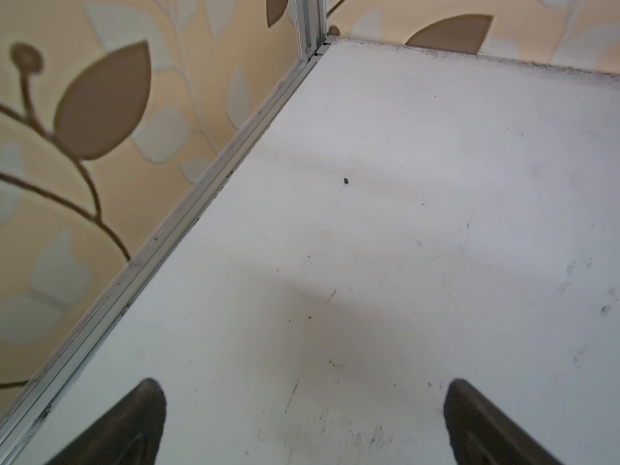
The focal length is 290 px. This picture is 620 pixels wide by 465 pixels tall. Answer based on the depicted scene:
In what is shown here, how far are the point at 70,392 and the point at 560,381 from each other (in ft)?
1.068

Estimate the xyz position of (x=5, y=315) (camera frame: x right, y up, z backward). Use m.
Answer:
(-0.239, -0.060, -0.220)

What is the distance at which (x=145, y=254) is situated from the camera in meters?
0.298

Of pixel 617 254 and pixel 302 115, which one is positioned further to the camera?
pixel 302 115

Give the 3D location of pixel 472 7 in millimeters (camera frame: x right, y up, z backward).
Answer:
(201, 261, -360)

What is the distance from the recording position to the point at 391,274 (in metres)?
0.224

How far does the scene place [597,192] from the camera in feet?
0.801

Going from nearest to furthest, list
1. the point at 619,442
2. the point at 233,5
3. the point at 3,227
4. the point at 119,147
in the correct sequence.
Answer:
the point at 619,442, the point at 3,227, the point at 119,147, the point at 233,5

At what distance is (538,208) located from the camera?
242 millimetres

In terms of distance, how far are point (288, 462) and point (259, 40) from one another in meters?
0.427

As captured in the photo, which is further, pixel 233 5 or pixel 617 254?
pixel 233 5

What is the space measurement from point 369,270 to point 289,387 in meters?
0.099

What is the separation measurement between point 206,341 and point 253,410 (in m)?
0.057

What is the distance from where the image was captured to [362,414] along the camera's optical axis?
17.8cm

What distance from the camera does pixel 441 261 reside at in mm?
225

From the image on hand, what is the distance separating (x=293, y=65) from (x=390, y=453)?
436 mm

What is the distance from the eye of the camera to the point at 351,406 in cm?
18.1

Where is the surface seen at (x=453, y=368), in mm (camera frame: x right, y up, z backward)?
(92, -82, -187)

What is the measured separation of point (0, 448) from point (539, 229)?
17.41 inches

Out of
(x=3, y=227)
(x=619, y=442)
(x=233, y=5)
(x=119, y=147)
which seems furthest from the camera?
(x=233, y=5)

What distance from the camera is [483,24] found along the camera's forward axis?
14.47 inches

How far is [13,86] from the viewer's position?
18.6cm

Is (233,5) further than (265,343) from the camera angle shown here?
Yes
